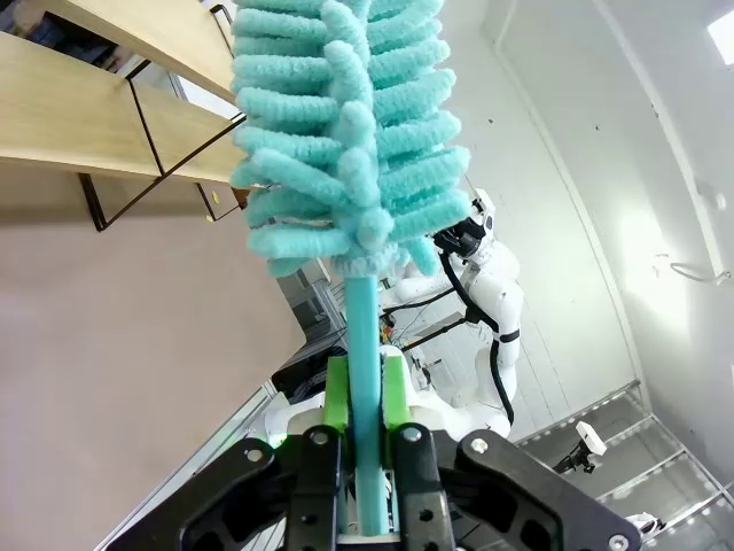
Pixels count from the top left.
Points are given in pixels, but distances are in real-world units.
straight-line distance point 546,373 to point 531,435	67 centimetres
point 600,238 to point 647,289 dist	70 centimetres
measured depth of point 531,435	373 centimetres
